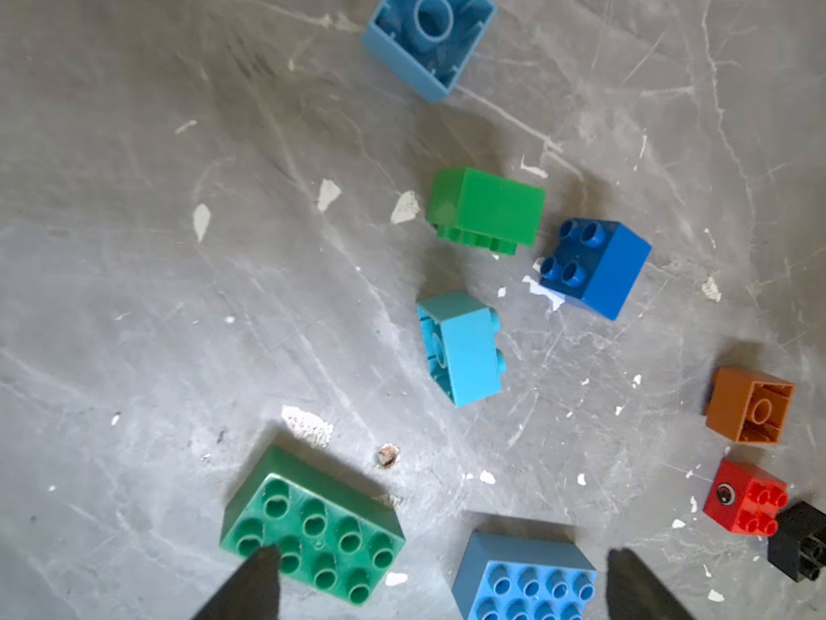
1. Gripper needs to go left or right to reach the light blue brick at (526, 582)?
right
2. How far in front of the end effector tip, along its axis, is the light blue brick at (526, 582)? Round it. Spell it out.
seven centimetres
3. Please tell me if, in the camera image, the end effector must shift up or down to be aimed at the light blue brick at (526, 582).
down
